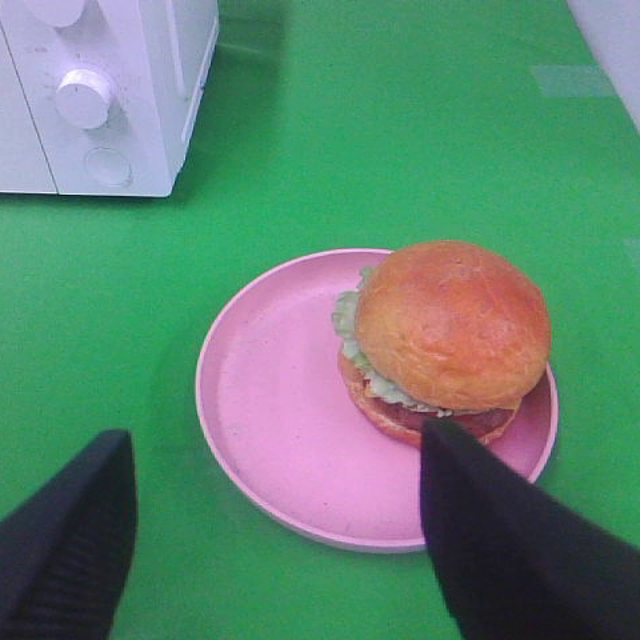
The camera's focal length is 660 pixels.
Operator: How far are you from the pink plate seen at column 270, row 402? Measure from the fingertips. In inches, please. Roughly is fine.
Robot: 12 inches
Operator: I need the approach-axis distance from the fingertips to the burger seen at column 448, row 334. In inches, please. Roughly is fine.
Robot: 8 inches
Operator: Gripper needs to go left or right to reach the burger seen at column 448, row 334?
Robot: right
